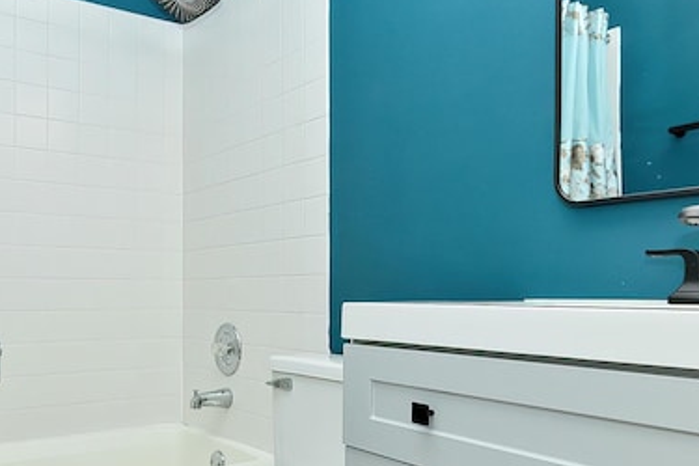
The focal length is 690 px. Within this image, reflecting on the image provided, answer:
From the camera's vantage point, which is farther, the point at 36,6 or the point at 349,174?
the point at 36,6

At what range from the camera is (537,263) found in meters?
1.49

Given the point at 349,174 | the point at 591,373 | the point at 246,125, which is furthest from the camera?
the point at 246,125

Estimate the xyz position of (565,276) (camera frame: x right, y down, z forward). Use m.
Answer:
(0.43, 0.09, 1.43)

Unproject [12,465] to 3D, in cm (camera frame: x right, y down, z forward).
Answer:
(-116, 80, 221)

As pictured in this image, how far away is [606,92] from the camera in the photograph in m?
1.40

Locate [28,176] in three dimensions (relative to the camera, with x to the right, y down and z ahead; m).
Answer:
(-1.16, -0.21, 2.37)

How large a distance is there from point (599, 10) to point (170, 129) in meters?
1.81

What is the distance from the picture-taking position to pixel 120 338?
2.56 meters

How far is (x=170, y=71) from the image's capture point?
2.78m

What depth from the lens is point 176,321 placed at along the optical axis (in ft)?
8.91

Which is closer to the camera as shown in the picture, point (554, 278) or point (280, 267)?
point (554, 278)

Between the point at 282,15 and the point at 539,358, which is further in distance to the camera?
the point at 282,15

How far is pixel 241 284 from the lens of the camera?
7.85ft

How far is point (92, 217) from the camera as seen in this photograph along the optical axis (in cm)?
252

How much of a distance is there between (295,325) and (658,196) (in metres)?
1.16

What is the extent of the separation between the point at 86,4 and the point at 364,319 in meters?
2.01

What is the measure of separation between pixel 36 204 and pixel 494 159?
166 centimetres

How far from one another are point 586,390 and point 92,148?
216 centimetres

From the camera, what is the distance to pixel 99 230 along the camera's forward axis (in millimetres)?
2538

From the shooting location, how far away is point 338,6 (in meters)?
2.05

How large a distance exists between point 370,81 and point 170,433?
1574mm

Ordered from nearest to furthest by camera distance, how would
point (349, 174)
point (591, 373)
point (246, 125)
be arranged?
point (591, 373), point (349, 174), point (246, 125)
